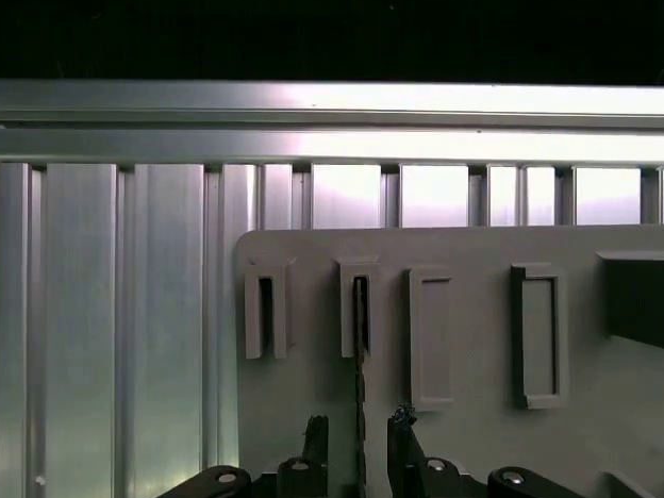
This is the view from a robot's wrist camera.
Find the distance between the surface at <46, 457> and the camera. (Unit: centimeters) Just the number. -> 18.4
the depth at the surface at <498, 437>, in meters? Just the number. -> 0.182
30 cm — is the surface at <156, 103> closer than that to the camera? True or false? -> true
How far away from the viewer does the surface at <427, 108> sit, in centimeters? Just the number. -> 18.7
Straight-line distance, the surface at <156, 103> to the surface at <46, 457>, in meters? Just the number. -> 0.165
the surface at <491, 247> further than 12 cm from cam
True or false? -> true
